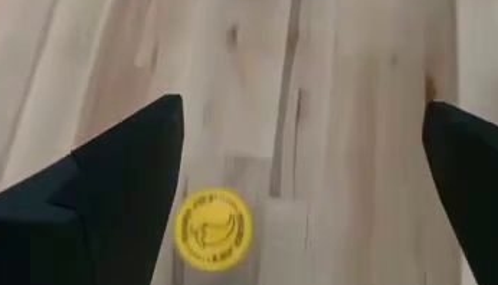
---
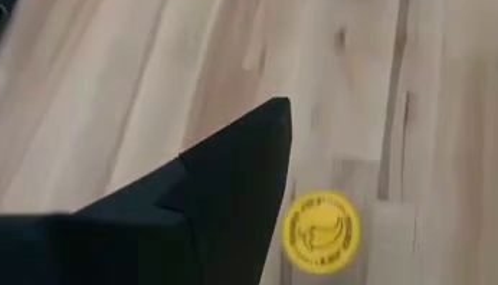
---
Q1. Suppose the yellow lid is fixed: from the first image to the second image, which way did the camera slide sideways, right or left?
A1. Left.

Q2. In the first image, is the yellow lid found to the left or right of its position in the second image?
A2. Left.

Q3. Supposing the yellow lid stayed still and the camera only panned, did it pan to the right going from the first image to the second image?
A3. No.

